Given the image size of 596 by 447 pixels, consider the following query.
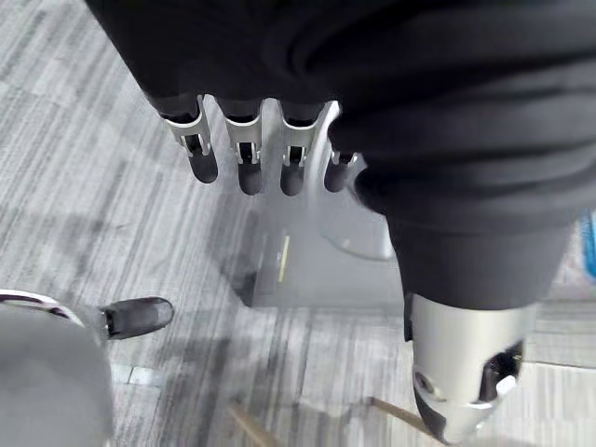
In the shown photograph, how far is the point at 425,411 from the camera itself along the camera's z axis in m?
0.13

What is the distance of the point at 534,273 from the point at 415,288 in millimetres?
32

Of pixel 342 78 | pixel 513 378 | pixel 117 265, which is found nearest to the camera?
pixel 342 78

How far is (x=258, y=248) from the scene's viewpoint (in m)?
0.65

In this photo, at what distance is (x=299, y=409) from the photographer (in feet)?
2.05

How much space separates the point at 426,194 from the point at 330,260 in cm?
36.9

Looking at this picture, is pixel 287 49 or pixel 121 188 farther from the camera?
pixel 121 188

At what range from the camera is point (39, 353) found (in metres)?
0.20

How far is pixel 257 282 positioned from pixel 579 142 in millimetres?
621

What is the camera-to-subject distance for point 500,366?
98 millimetres

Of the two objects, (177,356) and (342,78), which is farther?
(177,356)

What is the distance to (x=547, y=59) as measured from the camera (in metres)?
0.05

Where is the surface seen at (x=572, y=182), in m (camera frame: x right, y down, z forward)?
(0.057, -0.011, 0.060)

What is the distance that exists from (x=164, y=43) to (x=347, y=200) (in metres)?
0.38

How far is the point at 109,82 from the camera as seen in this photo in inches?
23.15

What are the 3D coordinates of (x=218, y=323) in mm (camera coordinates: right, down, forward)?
(-182, 191, 590)

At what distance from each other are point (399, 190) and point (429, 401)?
0.10 meters

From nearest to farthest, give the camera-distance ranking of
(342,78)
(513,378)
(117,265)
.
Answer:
(342,78)
(513,378)
(117,265)

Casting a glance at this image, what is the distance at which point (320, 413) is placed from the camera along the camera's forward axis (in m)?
0.65

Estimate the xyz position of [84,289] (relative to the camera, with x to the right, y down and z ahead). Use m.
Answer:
(-0.395, 0.101, 0.505)

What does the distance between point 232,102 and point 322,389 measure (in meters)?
0.70

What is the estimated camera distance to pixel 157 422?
0.52 m

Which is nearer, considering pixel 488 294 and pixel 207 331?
pixel 488 294
